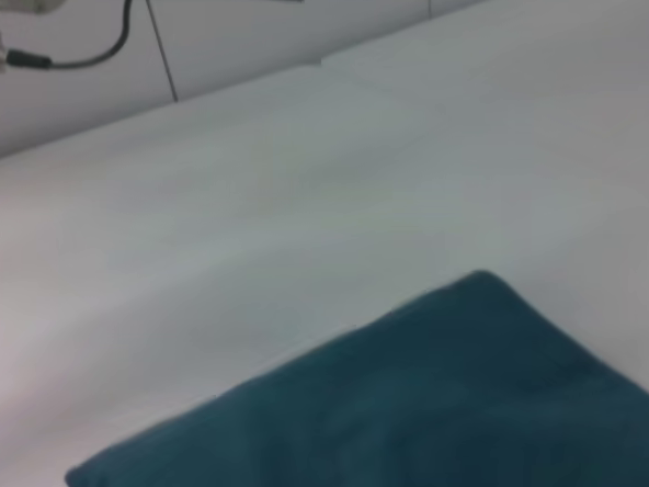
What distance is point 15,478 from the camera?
1.127 ft

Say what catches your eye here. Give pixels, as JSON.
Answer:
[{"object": "shirt", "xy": [430, 411]}]

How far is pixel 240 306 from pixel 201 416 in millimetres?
119

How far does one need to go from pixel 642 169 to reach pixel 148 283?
1.224ft

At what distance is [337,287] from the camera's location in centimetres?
43.5

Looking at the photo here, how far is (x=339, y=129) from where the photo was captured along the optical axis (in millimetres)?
658

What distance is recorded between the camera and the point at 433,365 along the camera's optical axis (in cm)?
35.1

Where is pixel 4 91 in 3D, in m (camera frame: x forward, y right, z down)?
(0.736, -0.350, -0.166)

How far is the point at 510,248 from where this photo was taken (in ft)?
1.444

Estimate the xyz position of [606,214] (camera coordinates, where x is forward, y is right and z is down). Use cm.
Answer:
(45.5, 19.2, -2.0)

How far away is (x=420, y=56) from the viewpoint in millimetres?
811

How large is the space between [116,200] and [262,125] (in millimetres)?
178

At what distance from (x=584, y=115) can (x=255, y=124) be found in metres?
0.326

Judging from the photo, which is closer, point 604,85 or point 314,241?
point 314,241

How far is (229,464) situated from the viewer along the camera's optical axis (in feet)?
0.973

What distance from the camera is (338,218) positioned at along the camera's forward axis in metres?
0.511

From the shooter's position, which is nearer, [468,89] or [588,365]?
[588,365]

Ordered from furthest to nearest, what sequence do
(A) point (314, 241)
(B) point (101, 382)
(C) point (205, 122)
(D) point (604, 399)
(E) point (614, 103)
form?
(C) point (205, 122)
(E) point (614, 103)
(A) point (314, 241)
(B) point (101, 382)
(D) point (604, 399)
